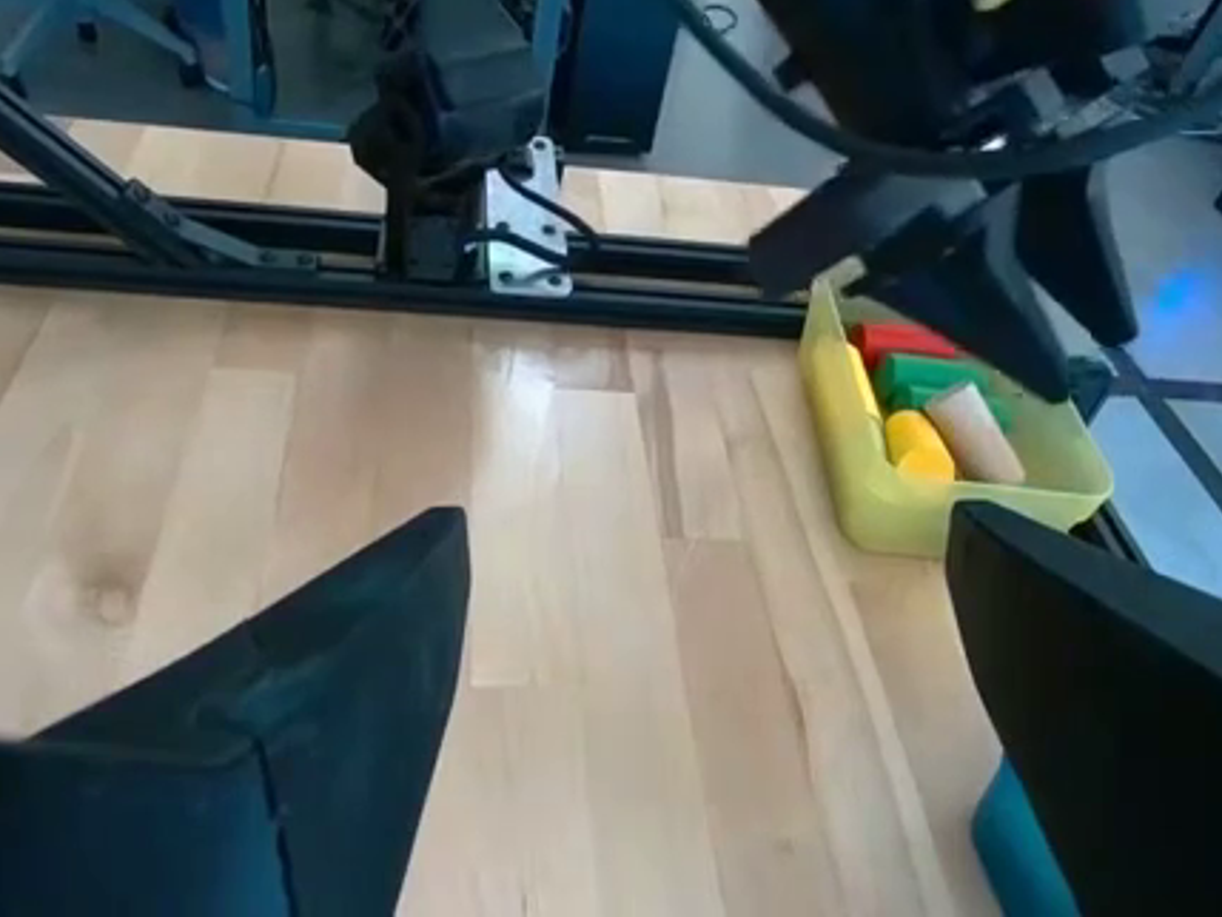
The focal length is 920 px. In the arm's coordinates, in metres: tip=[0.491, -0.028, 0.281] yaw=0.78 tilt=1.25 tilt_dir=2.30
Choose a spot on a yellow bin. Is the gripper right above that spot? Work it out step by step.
Yellow bin: pixel (955, 448)
Going straight down, the gripper lands: below the image
Error right in the image ~ 0.223 m
Error up in the image ~ 0.307 m
Image right, in the arm's axes = (cos(yaw), sin(yaw)) = (cos(0.78), sin(0.78)) = (0.711, 0.703)
Image up, in the arm's axes = (-sin(yaw), cos(yaw)) = (-0.703, 0.711)
Move = error right * image right + error up * image up = 0.223 * (0.711, 0.703) + 0.307 * (-0.703, 0.711) = (-0.057, 0.375) m
New position = tip + move = (0.491, -0.028) + (-0.057, 0.375) = (0.434, 0.347) m
Distance to move = sqrt((-0.057)**2 + 0.375**2) = 0.379 m
Lined up (within 0.02 m)? 0.379 >= 0.02, so no
